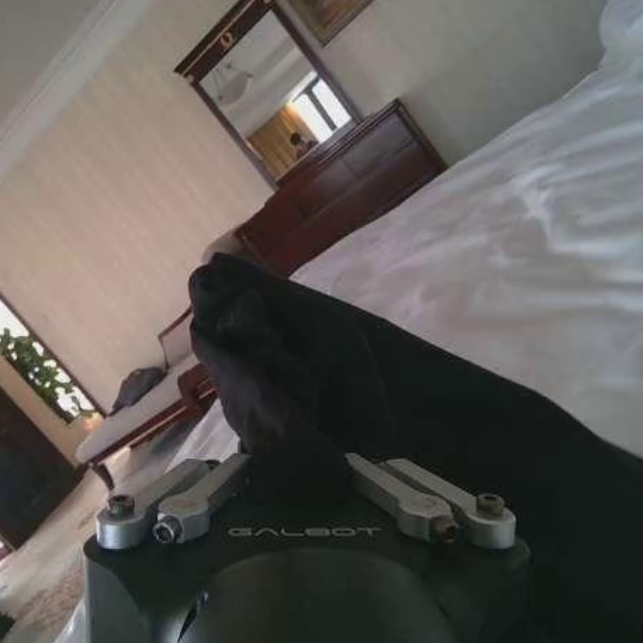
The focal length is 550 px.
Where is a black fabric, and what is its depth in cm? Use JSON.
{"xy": [144, 380], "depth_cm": 383.3}
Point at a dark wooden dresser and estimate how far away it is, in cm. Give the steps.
Location: (363, 173)
Edges: (245, 247), (424, 135)
Span in the image = √((424 - 245)² + (247 - 135)²) = 211 px
True span ≈ 116.3 cm
Depth = focal length · true span / span in the image = 550 · 116.3 / 211 = 303.2 cm
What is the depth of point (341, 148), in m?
2.965
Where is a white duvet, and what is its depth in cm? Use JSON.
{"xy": [553, 260], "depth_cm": 56.4}
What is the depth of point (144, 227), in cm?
393.3
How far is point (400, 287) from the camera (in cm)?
85.0
